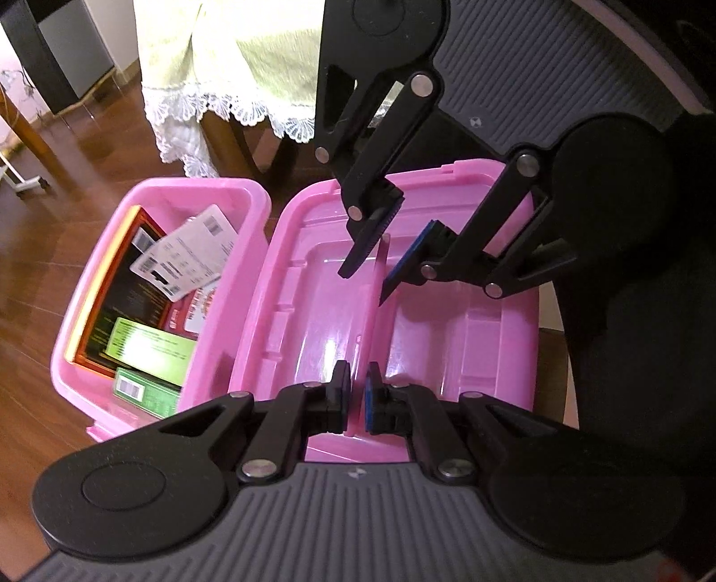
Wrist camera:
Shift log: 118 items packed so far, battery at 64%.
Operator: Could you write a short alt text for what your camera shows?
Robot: Two black grippers work over pink plastic containers on a brown floor, beside a cloth-covered table.
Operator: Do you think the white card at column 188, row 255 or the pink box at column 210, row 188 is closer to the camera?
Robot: pink box
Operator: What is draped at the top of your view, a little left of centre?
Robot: It is a pale tablecloth with a lace edge.
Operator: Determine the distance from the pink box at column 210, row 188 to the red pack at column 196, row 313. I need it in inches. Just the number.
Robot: 5.7
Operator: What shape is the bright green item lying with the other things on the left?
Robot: It is a flat rectangle.
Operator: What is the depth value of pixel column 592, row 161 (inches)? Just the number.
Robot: 2.8
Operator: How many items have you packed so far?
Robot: 118 items.
